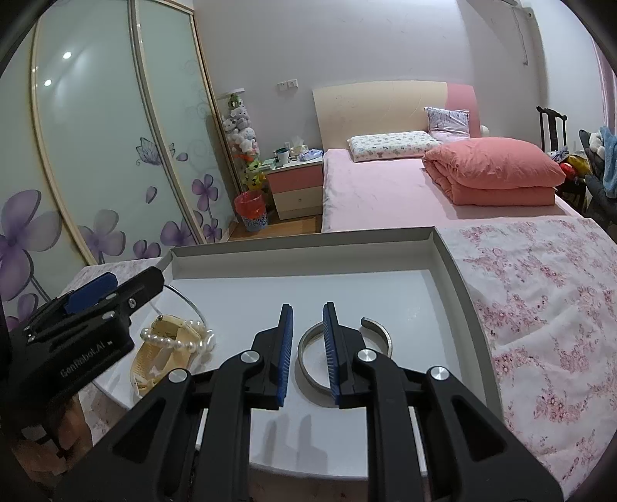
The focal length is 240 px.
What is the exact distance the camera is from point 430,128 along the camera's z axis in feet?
5.234

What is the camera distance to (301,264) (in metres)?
0.254

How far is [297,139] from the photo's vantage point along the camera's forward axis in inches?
72.00

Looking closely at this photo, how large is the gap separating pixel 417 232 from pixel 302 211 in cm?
176.6

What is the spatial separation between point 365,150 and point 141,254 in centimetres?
152.9

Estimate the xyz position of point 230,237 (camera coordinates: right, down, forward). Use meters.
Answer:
(-0.672, -0.114, 1.990)

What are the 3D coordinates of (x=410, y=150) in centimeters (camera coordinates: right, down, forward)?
(70.1, -68.9, 142.7)

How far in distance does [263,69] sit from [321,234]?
2.080 meters

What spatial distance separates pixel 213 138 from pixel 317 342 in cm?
211.6

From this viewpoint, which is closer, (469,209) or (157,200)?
(469,209)

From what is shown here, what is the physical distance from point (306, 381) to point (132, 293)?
0.420ft

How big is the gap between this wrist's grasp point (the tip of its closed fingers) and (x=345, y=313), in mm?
76

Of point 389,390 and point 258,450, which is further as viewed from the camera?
point 258,450

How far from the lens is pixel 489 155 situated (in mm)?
758

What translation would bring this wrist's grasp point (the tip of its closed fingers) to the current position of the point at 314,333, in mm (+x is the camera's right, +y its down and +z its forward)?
(3, 28, 49)

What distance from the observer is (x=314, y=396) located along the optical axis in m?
0.141

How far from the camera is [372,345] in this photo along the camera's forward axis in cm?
16.4

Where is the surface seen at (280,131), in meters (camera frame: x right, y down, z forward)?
(-0.249, -1.057, 1.911)

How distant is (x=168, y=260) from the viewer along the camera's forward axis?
28.4cm

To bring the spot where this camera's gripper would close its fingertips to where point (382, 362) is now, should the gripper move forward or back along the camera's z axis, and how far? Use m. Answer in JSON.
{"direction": "back", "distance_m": 0.058}

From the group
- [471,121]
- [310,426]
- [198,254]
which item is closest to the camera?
[310,426]

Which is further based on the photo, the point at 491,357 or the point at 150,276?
the point at 150,276

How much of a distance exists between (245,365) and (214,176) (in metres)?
2.020

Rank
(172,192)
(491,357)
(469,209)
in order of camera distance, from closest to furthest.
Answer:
1. (491,357)
2. (469,209)
3. (172,192)

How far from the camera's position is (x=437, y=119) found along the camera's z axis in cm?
153.0

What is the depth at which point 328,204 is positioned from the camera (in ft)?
3.666

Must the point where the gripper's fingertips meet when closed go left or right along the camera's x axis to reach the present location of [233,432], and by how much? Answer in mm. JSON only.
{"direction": "left", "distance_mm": 20}
